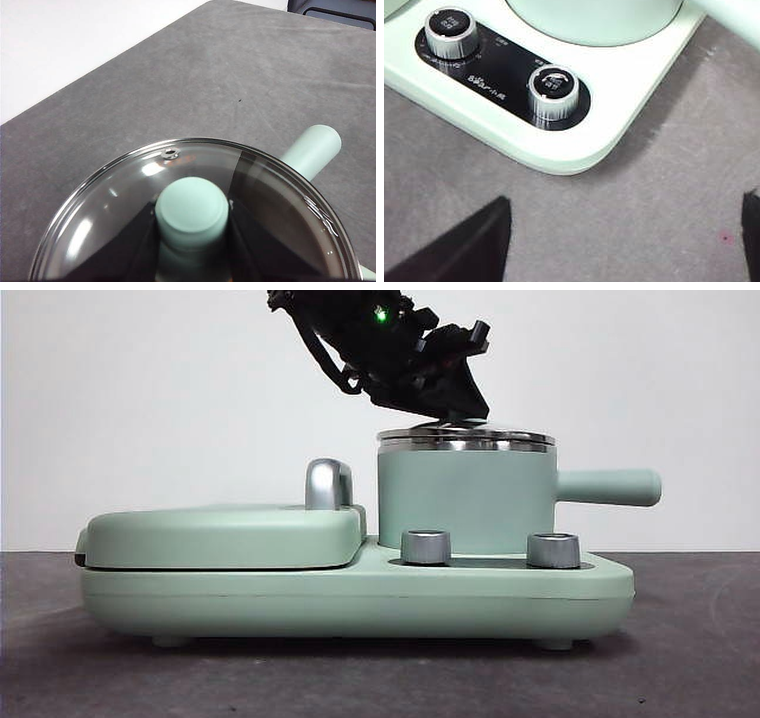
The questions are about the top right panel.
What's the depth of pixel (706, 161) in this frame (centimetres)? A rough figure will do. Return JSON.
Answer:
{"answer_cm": 40}
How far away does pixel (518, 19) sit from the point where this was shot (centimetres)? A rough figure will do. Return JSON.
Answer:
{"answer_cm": 39}
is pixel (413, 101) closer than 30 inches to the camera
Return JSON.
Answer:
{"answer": true}
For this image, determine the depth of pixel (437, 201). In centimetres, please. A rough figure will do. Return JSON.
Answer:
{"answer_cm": 37}
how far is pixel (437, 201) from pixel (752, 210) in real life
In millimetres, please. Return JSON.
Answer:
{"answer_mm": 290}
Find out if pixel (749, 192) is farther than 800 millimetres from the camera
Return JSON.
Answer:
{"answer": false}
